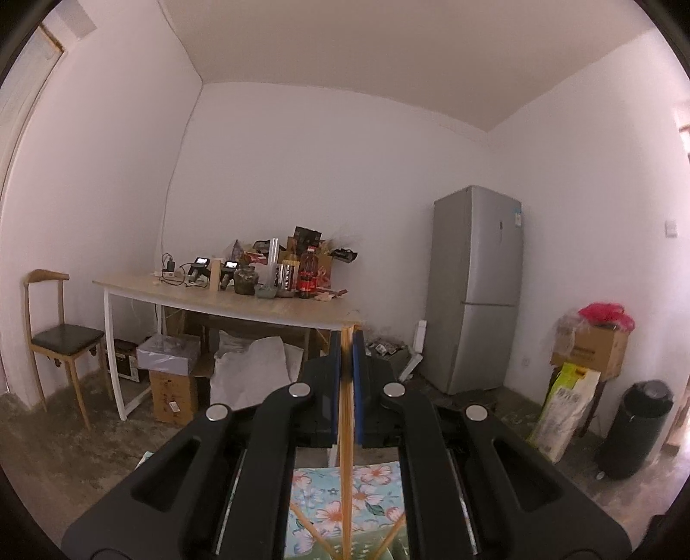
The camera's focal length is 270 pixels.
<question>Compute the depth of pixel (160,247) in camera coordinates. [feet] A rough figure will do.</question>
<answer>Roughly 7 feet.</answer>
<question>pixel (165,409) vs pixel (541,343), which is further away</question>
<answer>Pixel (541,343), it's more distant.</answer>
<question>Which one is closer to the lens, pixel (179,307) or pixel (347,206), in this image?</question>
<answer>That would be pixel (179,307).</answer>
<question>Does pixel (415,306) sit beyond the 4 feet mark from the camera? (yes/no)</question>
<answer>yes</answer>
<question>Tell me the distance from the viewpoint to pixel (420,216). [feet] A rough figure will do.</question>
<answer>Close to 8 feet.</answer>
